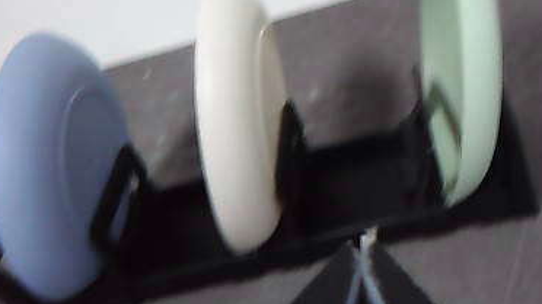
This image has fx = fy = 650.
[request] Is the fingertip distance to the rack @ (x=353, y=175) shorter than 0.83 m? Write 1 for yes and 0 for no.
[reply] 1
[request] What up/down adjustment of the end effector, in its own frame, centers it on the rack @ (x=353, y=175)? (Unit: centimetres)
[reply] down 15.6 cm
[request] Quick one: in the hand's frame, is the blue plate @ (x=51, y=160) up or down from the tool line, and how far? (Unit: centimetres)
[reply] down 9.8 cm
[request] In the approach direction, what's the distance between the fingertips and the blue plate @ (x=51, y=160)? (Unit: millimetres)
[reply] 275 mm
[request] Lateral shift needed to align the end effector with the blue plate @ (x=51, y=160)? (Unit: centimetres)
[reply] left 20.1 cm
